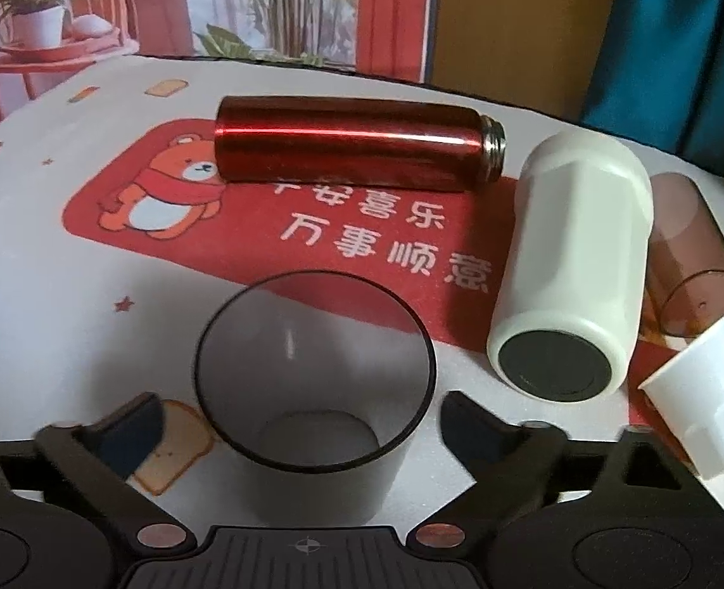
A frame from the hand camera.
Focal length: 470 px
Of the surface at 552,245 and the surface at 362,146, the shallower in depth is the surface at 552,245.
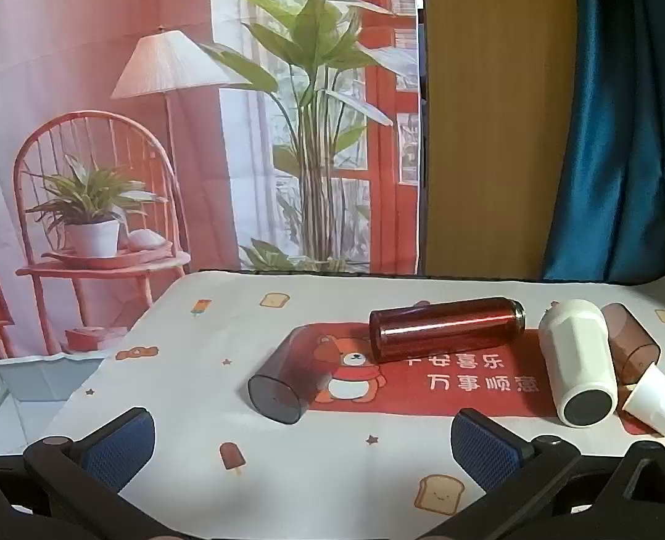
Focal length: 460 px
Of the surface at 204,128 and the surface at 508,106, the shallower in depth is the surface at 508,106.
